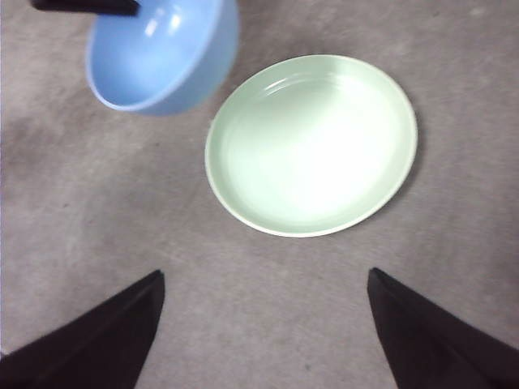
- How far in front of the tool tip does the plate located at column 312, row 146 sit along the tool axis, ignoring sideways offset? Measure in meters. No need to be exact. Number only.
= 0.26
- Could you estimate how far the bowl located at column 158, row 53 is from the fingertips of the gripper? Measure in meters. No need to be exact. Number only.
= 0.28
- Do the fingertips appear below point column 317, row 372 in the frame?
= no
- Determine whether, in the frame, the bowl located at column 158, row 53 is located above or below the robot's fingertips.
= above
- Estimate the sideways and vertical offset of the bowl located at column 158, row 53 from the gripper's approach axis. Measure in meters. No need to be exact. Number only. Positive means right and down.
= (-0.10, -0.07)
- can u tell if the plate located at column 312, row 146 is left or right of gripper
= right
